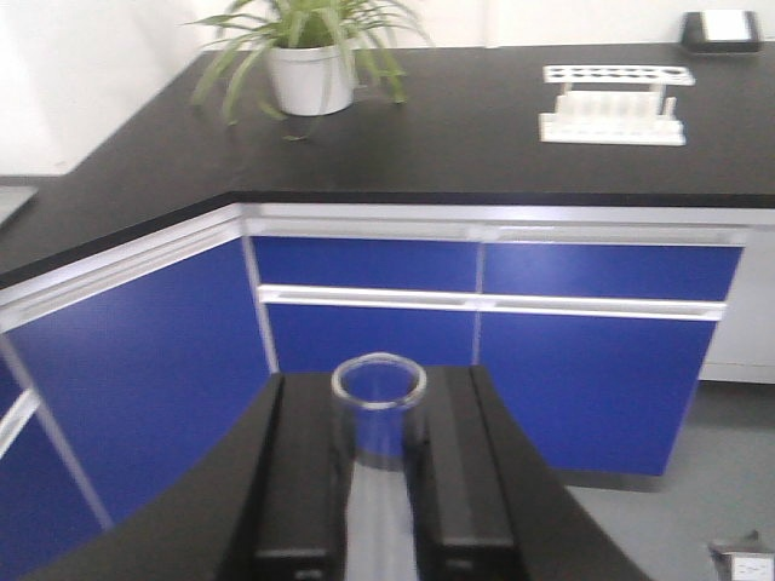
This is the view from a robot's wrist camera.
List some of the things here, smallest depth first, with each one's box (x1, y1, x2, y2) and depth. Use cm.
- blue cabinet: [0, 418, 101, 581]; 91.7 cm
- blue cabinet: [483, 243, 741, 300]; 93.3 cm
- white plastic rack: [539, 65, 695, 145]; 97.7 cm
- blue cabinet: [10, 241, 268, 522]; 98.6 cm
- blue cabinet: [254, 237, 477, 292]; 98.8 cm
- blue cabinet: [269, 305, 475, 372]; 111.2 cm
- blue cabinet: [481, 313, 713, 474]; 111.4 cm

